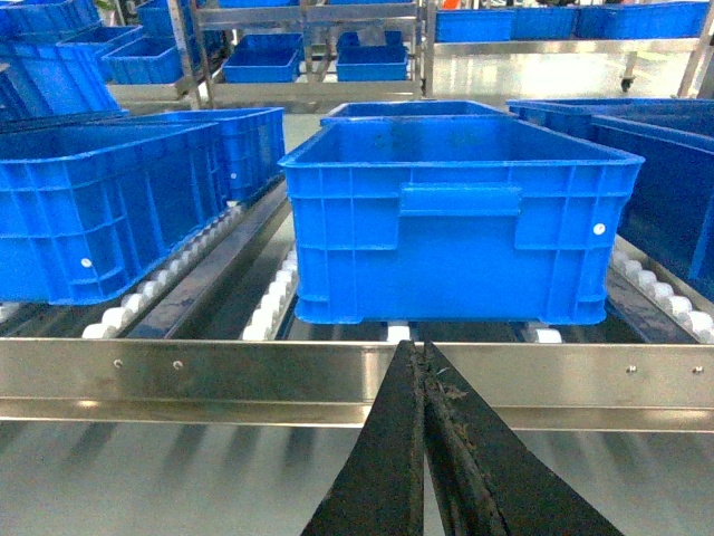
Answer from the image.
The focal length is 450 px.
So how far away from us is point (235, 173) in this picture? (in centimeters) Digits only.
86.4
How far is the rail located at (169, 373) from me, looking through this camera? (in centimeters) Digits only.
41.5
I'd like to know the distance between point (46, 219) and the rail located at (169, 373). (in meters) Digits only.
0.208
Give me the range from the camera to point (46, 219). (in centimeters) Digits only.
45.1
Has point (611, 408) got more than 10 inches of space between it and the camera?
yes
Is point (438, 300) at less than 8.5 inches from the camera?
no
